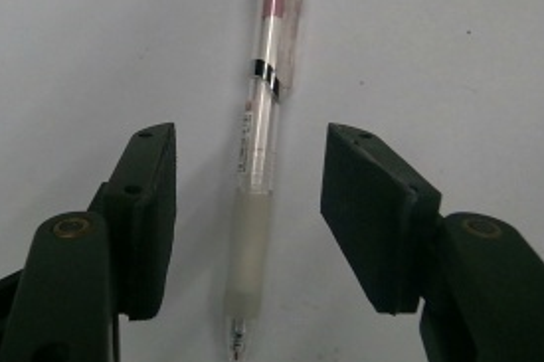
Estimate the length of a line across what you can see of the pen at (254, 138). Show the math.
Real span ≈ 1.1 cm
Opposite edges: (241, 136), (275, 141)
Apparent span = √((275 - 241)² + (141 - 136)²) = 34 px
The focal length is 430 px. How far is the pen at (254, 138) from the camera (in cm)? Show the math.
Distance from the camera = focal length × real span / apparent span = 430 × 1.1 / 34 = 13.9 cm
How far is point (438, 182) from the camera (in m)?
0.147
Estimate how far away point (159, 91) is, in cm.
14.7
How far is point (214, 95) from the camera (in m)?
0.148
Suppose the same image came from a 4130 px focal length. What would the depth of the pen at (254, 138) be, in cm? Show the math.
Distance from the camera = focal length × real span / apparent span = 4130 × 1.1 / 34 = 133.6 cm
